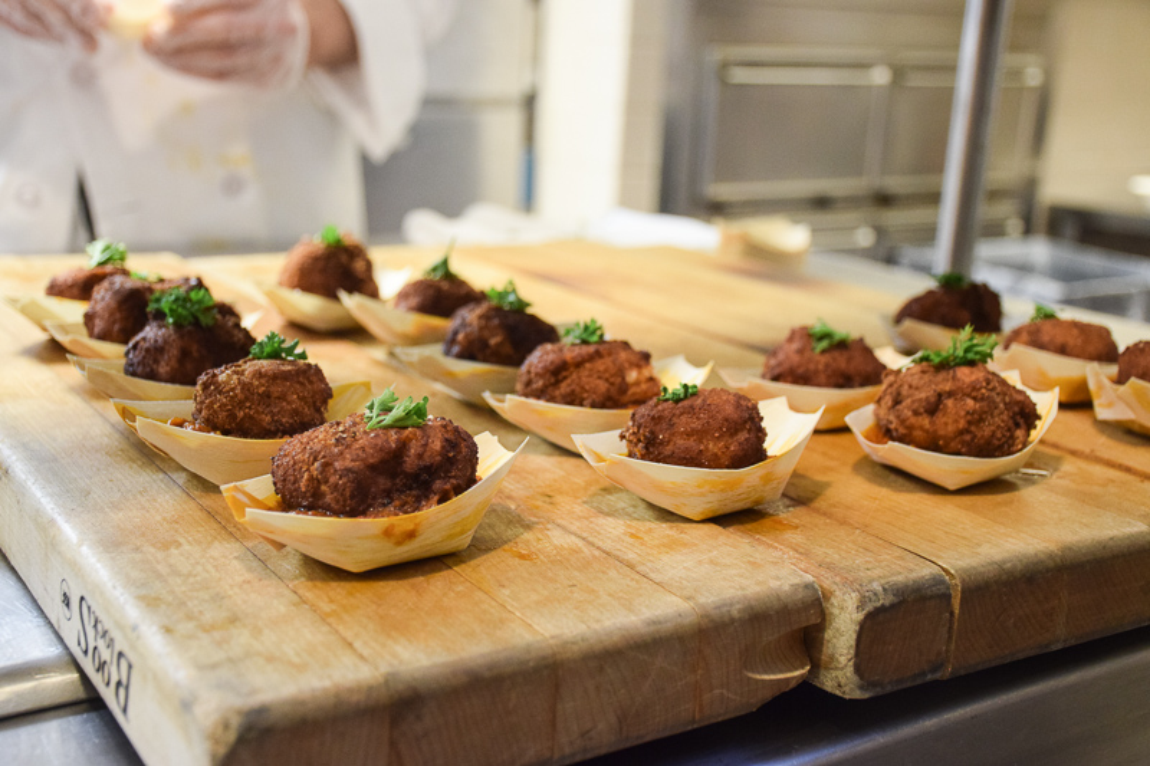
Q: How far apart, point to point, are point column 135, row 594 and the breaded fried ball at pixel column 374, row 467?
A: Best guess: 100 mm.
Q: How far apart, point to point, are the paper food boat at pixel column 375, row 532 and the parsley garnish at pixel column 962, row 349?
A: Best guess: 304 mm.
Q: How far apart, point to point, are point column 676, row 443 and point column 531, row 605?
A: Best guess: 122 mm.
Q: Quick one: the breaded fried ball at pixel column 374, row 467 nearer the lens than the parsley garnish at pixel column 962, row 349? Reply YES or NO.
A: YES
Q: Find out if point column 676, row 443 is farther than 930 mm from the camera
Reply YES or NO.
A: NO
Q: How far into the scene is the paper food boat at pixel column 375, row 532, counting from the camera?
A: I'd say 614 mm.
